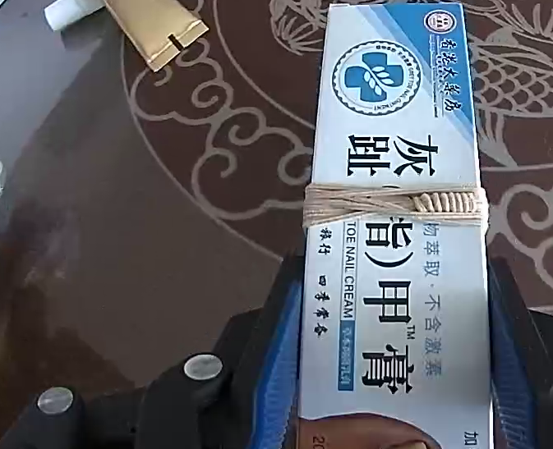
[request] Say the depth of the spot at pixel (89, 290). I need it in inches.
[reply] It's roughly 7.6 in from the lens.
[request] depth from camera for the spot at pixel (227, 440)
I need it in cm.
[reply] It's 7.3 cm away.
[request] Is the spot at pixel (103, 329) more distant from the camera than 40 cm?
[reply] no
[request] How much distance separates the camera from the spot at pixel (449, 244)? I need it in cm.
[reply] The camera is 10.8 cm from the spot at pixel (449, 244).
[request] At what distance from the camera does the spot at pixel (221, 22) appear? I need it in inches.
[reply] 9.3 in or so.
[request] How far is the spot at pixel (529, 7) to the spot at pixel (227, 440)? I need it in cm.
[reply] Best guess: 21.2 cm.
